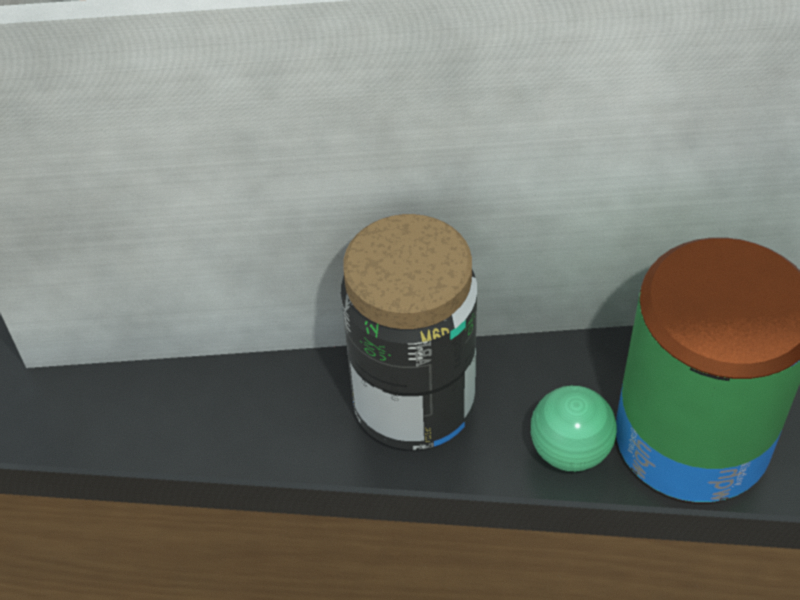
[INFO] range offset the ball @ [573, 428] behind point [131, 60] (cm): 7.8
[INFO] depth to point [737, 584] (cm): 157.2
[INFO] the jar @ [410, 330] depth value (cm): 53.2
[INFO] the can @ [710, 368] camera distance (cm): 50.1
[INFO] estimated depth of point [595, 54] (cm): 50.3
